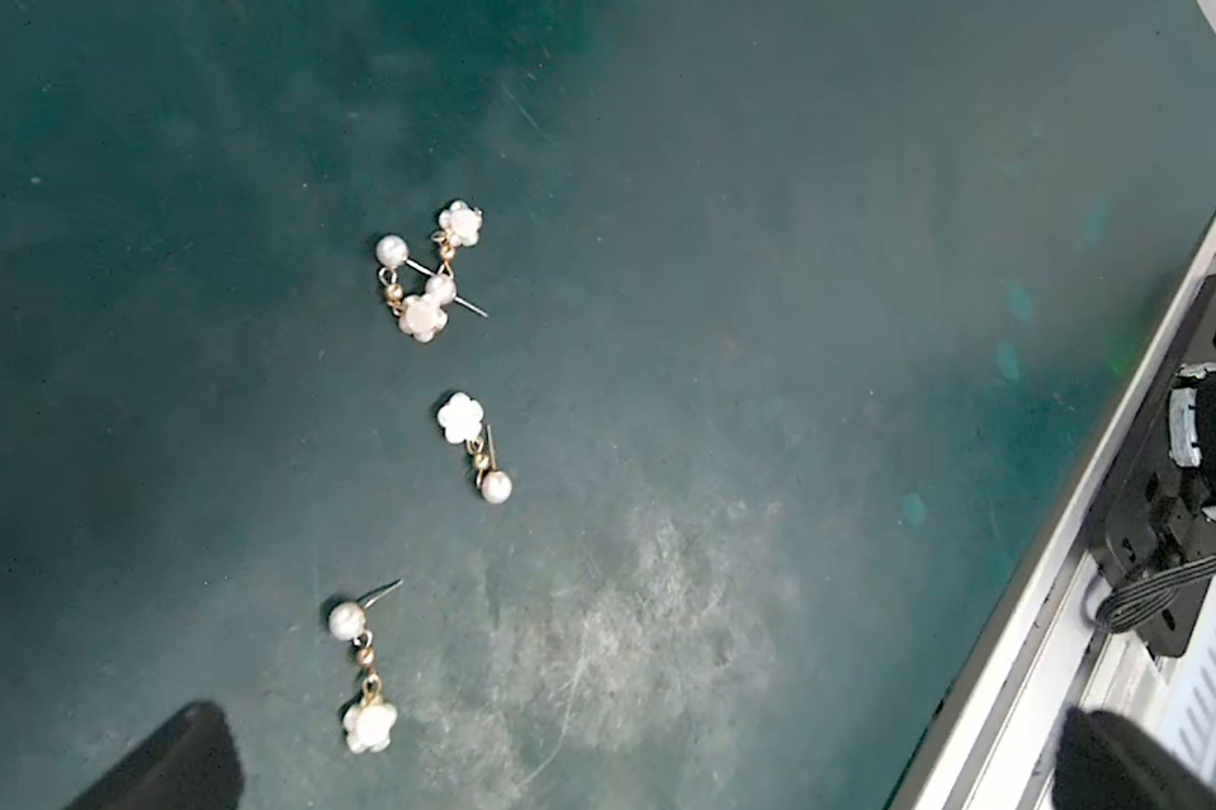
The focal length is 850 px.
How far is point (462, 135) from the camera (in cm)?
24.4
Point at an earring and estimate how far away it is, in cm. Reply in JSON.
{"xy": [463, 417], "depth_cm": 22.7}
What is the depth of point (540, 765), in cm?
22.1
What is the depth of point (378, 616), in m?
0.21
